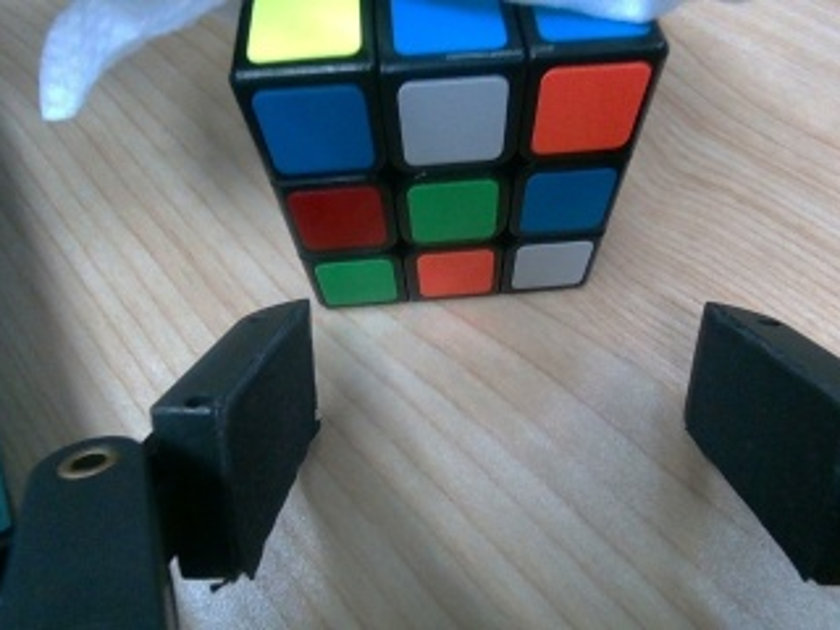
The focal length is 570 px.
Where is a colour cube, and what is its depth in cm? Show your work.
Pixel: (447, 145)
Endpoints: (261, 153), (631, 153)
Span in pixels = 631 - 261 = 370 px
Physical span ≈ 5.2 cm
Distance = focal length · physical span / span in pixels = 570 · 5.2 / 370 = 8.0 cm
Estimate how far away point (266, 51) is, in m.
0.070
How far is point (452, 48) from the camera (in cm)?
7.0
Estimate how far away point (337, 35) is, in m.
0.072
